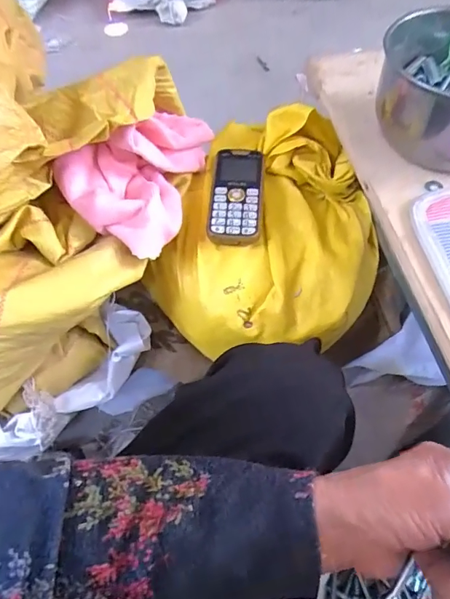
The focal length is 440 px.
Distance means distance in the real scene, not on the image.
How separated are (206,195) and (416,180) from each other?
228 mm

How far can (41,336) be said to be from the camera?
1.439 ft

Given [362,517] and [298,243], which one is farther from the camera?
[298,243]

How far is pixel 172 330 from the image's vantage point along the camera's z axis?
55.7 centimetres

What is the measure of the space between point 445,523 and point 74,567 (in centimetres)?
22.2

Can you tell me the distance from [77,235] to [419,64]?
419 mm

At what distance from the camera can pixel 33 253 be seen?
0.460m

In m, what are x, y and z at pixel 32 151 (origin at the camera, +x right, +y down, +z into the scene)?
(-0.167, -0.128, 0.397)

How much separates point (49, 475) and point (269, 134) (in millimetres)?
445

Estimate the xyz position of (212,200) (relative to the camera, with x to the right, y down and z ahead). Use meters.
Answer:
(-0.013, -0.111, 0.496)

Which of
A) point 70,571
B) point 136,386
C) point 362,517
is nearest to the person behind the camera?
point 362,517

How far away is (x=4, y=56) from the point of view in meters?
0.392

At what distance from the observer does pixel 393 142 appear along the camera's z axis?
467 mm

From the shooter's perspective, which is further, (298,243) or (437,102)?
(298,243)

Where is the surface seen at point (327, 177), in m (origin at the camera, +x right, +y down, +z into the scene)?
(0.126, -0.149, 0.534)

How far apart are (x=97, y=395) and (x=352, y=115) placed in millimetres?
461

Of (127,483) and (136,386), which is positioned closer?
(127,483)

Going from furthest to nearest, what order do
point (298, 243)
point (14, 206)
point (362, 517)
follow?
point (298, 243) > point (14, 206) > point (362, 517)

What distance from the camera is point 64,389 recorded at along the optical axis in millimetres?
556

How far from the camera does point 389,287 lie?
54.2 cm

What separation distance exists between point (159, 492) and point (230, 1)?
1.789 m

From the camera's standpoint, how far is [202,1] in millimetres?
1677

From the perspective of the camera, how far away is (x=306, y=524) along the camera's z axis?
25.4cm
